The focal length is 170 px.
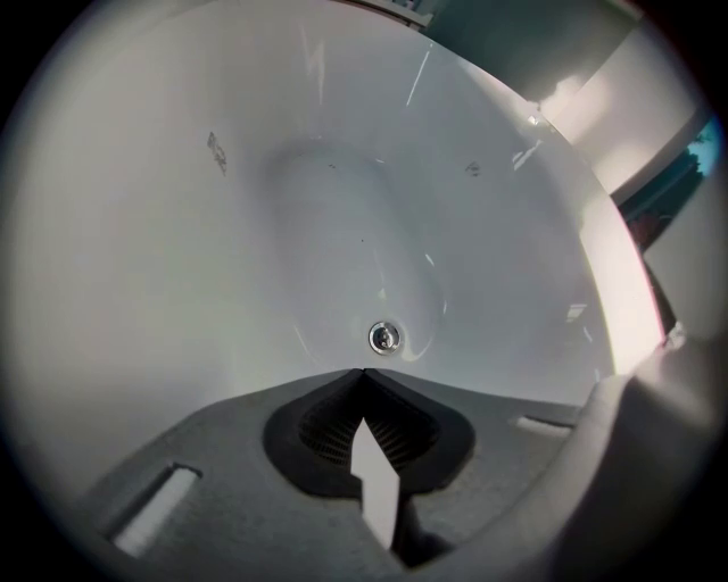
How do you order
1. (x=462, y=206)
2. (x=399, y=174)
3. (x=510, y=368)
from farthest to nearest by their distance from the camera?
1. (x=399, y=174)
2. (x=462, y=206)
3. (x=510, y=368)

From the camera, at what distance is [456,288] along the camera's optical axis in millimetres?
371

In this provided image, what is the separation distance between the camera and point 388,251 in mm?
416

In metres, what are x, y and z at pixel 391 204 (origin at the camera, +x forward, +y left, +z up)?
(0.478, -0.084, 0.251)

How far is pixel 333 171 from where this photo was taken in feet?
1.560

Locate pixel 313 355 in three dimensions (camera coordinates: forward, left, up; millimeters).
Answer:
(298, 92, -124)

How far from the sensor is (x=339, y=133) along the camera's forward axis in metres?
0.465

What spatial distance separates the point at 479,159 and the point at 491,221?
16.0cm

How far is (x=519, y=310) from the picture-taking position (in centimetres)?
26.5

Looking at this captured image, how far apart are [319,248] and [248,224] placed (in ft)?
0.590

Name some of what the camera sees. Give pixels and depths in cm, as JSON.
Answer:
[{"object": "drain", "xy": [385, 338], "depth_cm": 34.3}]

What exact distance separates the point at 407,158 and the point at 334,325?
536mm

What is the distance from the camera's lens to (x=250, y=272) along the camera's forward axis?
0.313 metres

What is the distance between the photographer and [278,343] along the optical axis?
0.286 metres

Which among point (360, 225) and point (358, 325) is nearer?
point (358, 325)

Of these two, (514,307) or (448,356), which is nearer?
(514,307)

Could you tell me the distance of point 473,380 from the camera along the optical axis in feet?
0.976

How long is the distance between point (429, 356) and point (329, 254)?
0.316 meters
